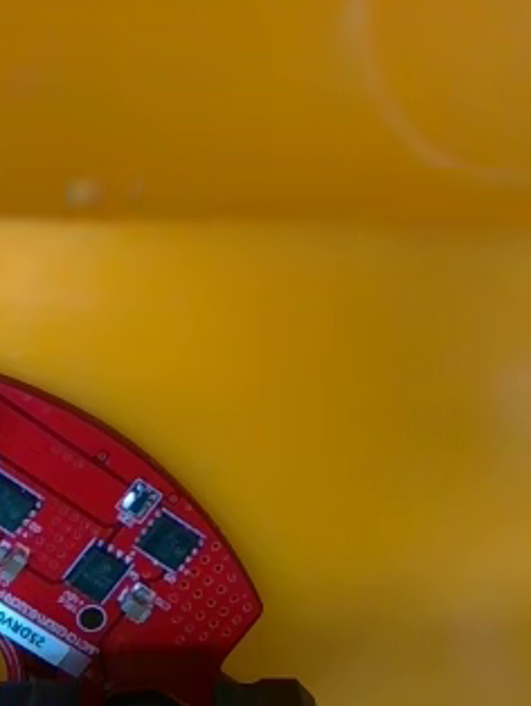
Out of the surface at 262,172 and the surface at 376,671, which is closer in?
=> the surface at 262,172
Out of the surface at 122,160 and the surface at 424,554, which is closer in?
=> the surface at 122,160
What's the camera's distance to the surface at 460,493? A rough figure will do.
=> approx. 114 mm
